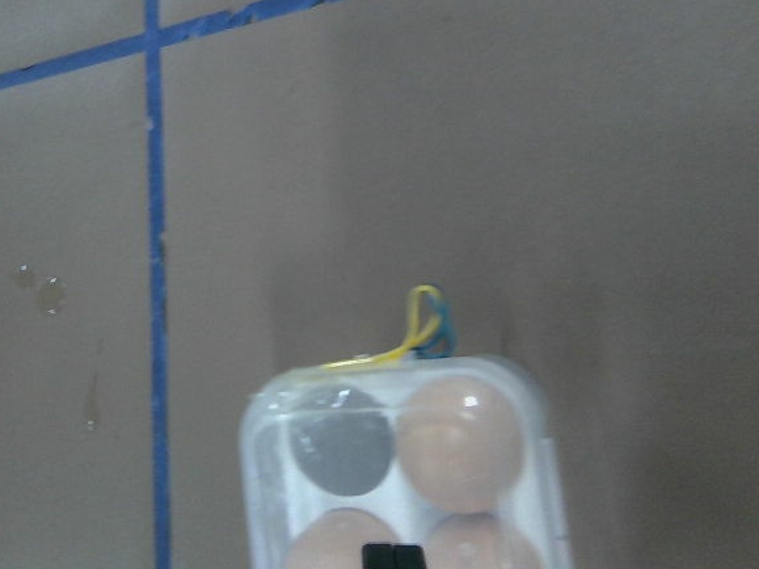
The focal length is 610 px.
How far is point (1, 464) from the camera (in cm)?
35.4
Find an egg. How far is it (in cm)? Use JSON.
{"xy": [458, 434], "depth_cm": 18.8}
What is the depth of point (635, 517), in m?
0.216
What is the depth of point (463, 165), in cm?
24.9
